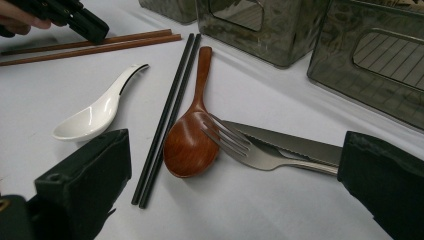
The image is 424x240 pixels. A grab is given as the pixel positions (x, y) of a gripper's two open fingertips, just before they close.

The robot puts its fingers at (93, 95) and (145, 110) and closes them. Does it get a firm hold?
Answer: Yes

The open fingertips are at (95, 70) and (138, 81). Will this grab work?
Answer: No

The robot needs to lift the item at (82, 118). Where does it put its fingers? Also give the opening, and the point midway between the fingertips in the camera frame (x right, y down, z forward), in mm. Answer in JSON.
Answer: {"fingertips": [[93, 96], [143, 113]], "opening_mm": 68, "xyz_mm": [-95, -15, 216]}

